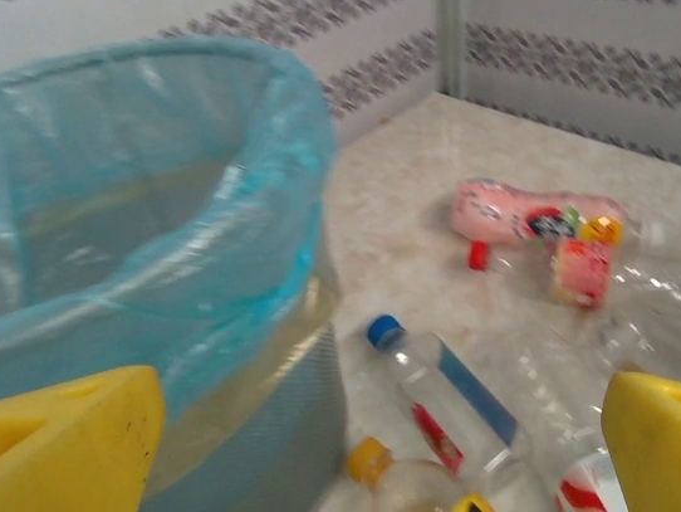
Q: Swinging the camera right or left would put the pink bottle at 525,210 closer to the centre of view. Which is it?
A: right
B: left
A: A: right
Q: If this photo were printed as a transparency, would the blue-capped bottle at 445,393 appear on the right or left when viewed face-up?
A: left
B: right
A: B: right
Q: Using the usual image convention with the origin at the top-left corner, which has a greater row index: the blue-capped bottle at 445,393 or the pink bottle at 525,210?
A: the pink bottle
B: the blue-capped bottle
A: B: the blue-capped bottle
